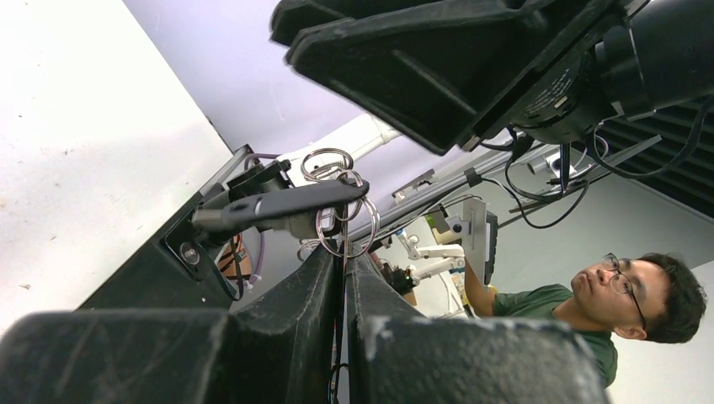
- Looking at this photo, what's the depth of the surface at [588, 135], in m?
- 0.230 m
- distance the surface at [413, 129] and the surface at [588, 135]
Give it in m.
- 0.141 m
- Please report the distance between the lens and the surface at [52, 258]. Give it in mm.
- 302 mm
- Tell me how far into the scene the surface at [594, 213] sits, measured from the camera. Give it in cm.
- 302.8 cm
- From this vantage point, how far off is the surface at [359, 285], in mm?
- 94 mm
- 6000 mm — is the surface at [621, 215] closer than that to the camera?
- yes
